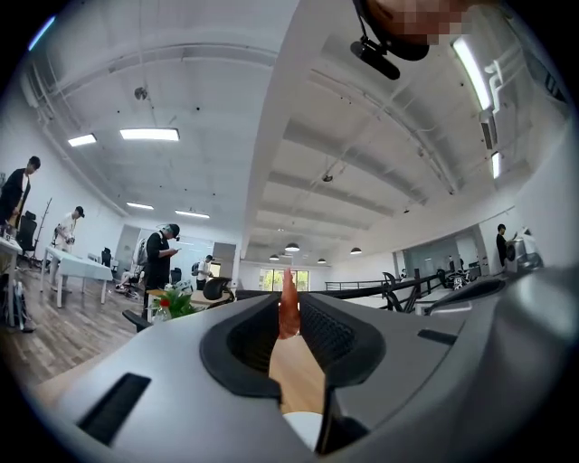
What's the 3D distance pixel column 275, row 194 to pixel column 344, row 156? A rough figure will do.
245cm.
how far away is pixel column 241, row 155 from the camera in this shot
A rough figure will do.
292cm.
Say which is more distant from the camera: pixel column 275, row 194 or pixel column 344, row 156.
Pixel column 275, row 194.
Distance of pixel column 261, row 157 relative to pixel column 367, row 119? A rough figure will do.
232cm.
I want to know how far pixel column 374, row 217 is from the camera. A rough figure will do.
570cm.
